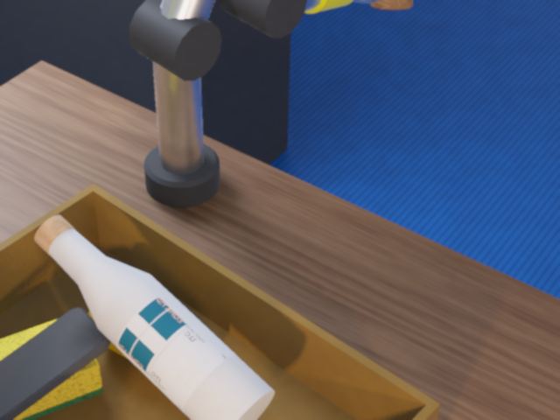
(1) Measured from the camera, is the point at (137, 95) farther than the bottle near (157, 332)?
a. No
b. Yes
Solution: b
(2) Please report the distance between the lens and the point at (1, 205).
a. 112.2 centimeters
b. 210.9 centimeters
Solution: a
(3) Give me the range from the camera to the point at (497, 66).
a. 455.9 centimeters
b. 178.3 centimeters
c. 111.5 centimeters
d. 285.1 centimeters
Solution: d
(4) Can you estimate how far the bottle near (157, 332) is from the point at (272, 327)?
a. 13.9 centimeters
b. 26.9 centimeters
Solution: a
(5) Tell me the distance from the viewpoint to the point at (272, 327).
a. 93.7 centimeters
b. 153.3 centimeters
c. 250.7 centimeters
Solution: a
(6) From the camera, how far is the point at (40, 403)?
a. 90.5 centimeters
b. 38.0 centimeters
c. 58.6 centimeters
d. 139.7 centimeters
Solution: a
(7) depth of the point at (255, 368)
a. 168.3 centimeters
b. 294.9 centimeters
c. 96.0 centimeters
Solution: c
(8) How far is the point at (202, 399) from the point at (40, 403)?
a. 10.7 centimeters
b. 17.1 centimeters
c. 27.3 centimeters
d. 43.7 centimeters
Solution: b
